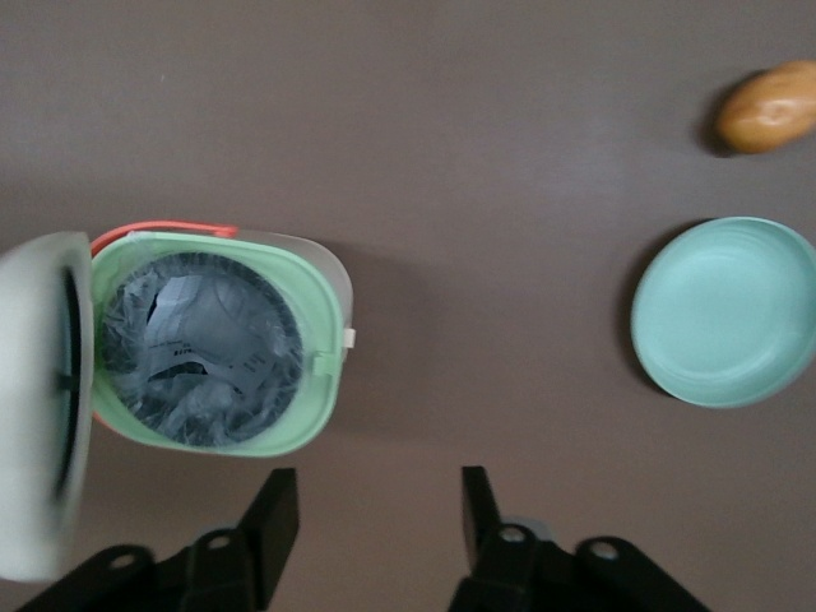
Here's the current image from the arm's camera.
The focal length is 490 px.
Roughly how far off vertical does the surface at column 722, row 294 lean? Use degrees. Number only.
89

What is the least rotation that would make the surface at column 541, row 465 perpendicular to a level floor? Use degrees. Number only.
90

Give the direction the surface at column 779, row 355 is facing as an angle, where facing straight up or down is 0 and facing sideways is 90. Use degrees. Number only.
20

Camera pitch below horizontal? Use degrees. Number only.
78

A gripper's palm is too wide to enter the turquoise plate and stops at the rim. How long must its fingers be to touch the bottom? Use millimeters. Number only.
14

